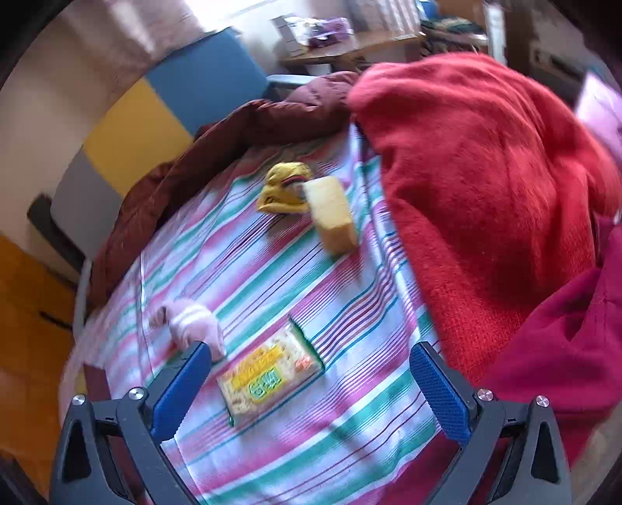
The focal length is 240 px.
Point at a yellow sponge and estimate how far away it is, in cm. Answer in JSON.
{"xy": [329, 207], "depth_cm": 20.1}
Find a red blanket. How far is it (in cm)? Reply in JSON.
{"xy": [493, 176], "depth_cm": 14.1}
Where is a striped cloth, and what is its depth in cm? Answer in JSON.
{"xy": [346, 432], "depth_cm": 15.6}
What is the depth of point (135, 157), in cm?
66.1
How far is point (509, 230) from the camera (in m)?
0.13
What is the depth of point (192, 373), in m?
0.09
